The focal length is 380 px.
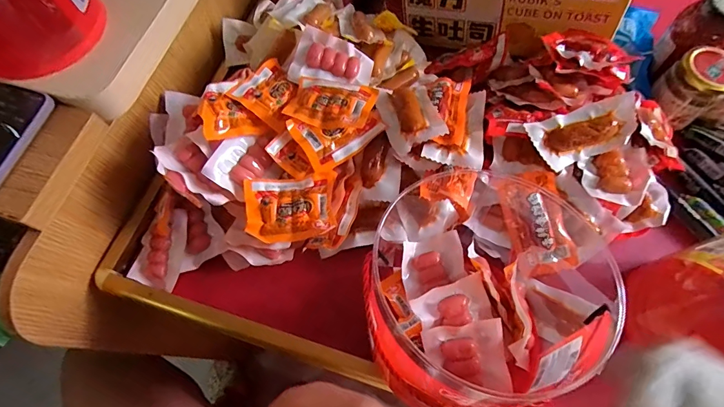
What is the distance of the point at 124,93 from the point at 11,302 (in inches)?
8.79

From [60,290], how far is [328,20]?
43.1 cm

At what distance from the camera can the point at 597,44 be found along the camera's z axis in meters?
0.426

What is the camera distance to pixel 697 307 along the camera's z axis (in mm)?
366

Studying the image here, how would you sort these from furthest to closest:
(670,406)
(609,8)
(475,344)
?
1. (609,8)
2. (475,344)
3. (670,406)

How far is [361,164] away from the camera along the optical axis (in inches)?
16.77

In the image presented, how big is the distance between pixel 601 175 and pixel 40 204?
55.0 centimetres

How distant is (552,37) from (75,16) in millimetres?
520

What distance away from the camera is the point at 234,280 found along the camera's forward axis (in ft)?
1.434

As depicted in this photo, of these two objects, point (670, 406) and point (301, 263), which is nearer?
point (670, 406)

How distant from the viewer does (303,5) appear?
50.2 cm

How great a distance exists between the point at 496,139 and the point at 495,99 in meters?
0.062

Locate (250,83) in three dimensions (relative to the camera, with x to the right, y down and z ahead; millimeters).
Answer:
(-125, -135, 428)

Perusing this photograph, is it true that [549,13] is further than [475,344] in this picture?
Yes

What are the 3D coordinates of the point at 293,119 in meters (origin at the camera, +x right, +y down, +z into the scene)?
(-0.072, -0.088, 0.405)

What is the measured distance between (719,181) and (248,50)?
0.621 meters

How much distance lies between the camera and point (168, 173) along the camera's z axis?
0.382m

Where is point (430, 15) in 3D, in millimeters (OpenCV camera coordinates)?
(96, -261, 535)

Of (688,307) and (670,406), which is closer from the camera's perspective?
(670,406)

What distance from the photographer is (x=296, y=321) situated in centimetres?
44.2

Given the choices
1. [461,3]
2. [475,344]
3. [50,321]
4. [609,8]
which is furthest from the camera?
[461,3]

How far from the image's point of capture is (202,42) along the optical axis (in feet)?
1.696

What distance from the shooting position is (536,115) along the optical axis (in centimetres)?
42.1
